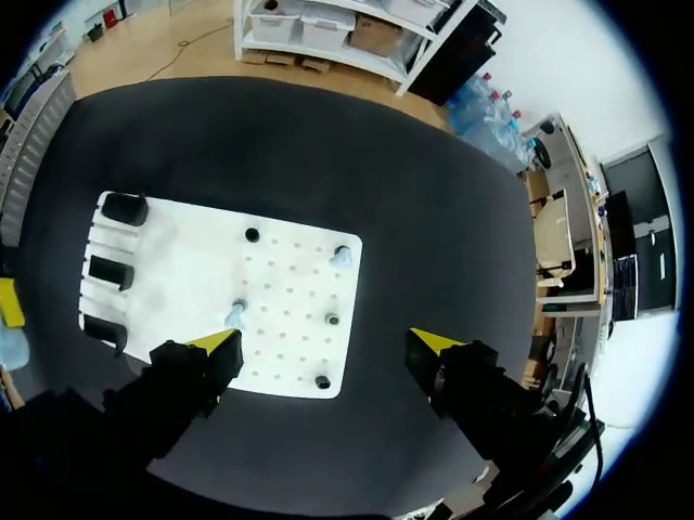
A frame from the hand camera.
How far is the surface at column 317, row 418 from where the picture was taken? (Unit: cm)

18.5

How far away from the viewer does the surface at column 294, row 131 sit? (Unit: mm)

222

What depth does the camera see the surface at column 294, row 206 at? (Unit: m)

0.210

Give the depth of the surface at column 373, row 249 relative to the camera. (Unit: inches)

8.8

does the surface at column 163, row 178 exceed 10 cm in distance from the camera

yes

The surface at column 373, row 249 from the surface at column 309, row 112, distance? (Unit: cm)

17.5

